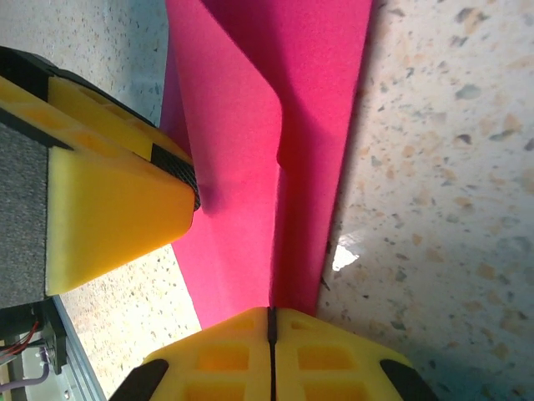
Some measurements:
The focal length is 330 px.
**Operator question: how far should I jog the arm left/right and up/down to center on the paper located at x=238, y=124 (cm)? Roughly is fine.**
left: 1, up: 5

